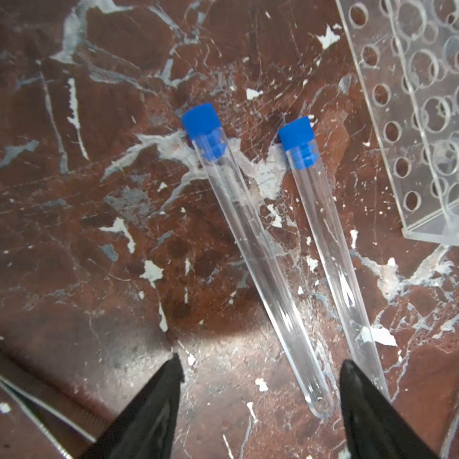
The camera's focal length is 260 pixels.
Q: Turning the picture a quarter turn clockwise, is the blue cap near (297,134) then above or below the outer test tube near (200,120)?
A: below
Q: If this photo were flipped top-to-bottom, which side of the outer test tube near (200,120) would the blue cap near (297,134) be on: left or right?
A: right
